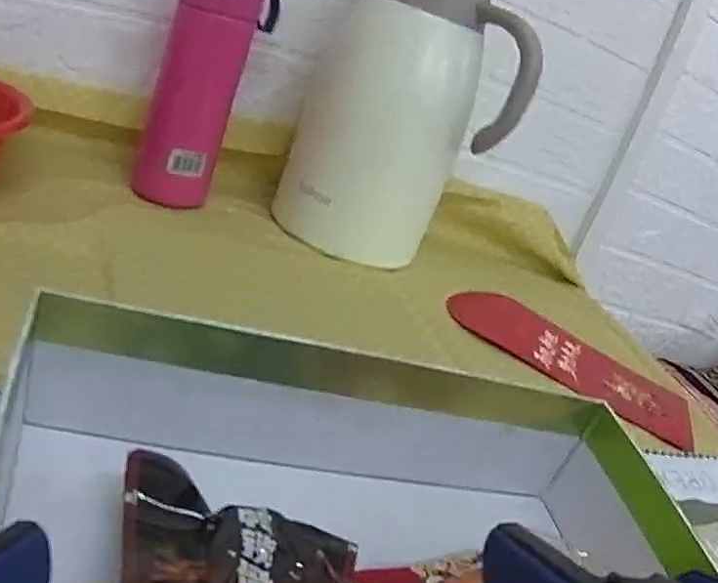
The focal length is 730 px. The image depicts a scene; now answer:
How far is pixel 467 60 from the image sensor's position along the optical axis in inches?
21.34

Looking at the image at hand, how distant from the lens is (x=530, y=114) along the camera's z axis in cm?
71.6

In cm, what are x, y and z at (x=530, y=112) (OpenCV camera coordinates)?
(17.7, -18.3, 71.5)

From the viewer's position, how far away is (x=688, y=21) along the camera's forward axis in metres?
0.704

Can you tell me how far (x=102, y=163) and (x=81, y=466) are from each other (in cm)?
35.0

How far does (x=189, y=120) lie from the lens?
53.2 centimetres

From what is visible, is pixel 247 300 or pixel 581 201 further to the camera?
pixel 581 201

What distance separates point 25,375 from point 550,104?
608 millimetres

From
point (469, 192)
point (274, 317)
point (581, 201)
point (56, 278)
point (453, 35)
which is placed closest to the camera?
point (56, 278)

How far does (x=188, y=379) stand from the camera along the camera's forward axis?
0.293 metres

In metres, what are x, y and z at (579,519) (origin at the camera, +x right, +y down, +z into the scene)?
(0.115, 0.114, 0.349)

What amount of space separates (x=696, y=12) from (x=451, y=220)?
14.72 inches

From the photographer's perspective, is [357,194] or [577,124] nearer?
[357,194]

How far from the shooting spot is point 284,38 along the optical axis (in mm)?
599

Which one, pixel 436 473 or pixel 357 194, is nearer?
pixel 436 473

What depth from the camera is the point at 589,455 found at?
355 mm

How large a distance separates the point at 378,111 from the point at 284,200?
11.0cm

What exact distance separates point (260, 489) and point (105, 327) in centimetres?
9.9

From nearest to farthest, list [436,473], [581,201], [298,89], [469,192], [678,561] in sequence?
[678,561] → [436,473] → [298,89] → [469,192] → [581,201]

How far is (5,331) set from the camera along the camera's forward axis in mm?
338

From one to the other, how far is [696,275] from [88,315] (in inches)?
33.74

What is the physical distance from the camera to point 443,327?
54.3 centimetres

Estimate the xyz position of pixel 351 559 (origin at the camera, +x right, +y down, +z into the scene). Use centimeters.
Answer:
(-0.2, 9.9, 25.8)
